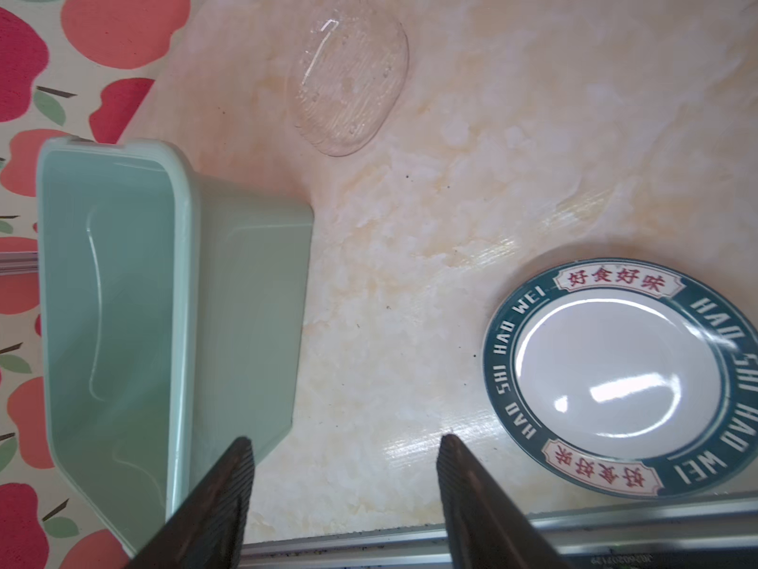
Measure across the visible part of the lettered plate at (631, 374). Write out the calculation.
Actual span ≈ 17.8 cm
Edge pixels: (605, 493), (653, 264)
Apparent span = √((653 - 605)² + (493 - 264)²) = 234 px
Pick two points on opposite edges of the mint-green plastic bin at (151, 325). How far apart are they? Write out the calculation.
Actual span ≈ 29.2 cm
Edge pixels: (43, 346), (299, 346)
Apparent span = 299 - 43 = 256 px
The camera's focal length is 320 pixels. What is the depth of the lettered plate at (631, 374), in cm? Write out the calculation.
Distance from the camera = focal length × actual span / apparent span = 320 × 17.8 / 234 = 24.3 cm
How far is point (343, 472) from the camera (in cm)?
40.9
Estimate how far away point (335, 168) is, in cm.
37.6
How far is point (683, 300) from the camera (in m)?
0.232
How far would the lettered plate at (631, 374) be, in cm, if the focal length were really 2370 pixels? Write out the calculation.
Distance from the camera = focal length × actual span / apparent span = 2370 × 17.8 / 234 = 180.3 cm
